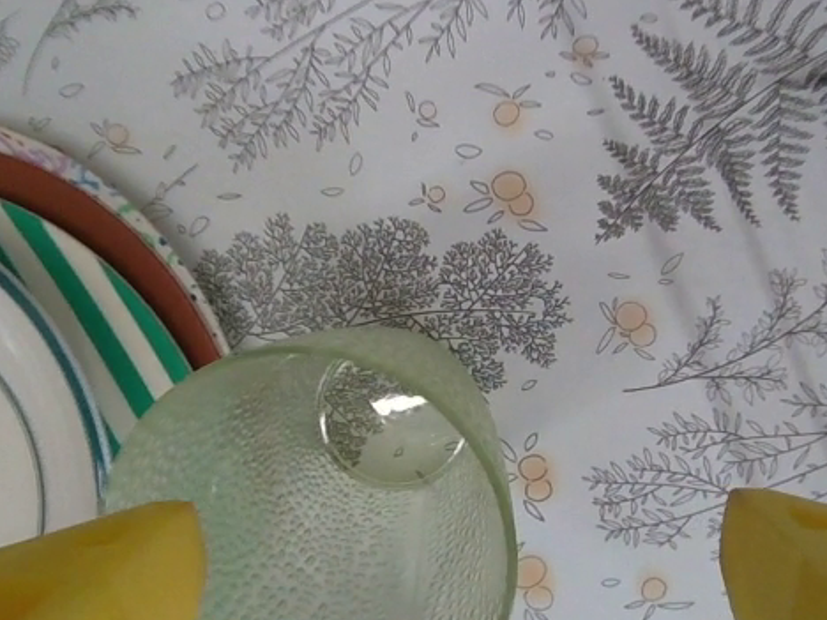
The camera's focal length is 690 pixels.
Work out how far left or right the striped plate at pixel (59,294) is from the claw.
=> 132 mm to the left
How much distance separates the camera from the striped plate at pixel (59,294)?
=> About 230 mm
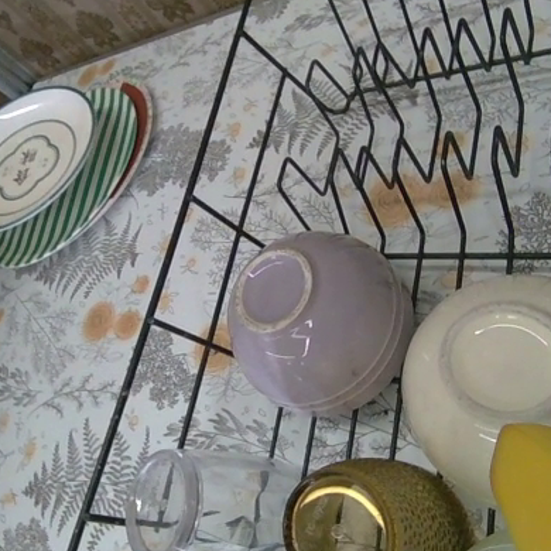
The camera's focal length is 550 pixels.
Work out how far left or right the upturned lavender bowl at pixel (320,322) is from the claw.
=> 57 mm to the right
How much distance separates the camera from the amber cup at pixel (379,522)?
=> About 211 mm
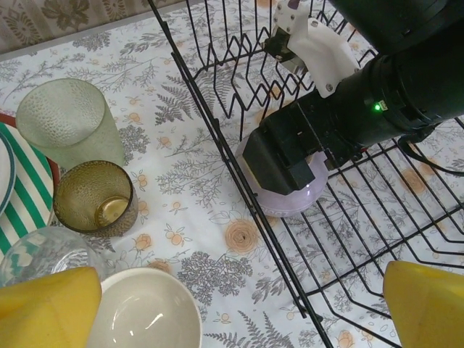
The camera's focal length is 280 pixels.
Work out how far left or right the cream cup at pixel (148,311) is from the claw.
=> 96 mm to the left
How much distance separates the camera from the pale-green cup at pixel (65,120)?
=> About 306 mm
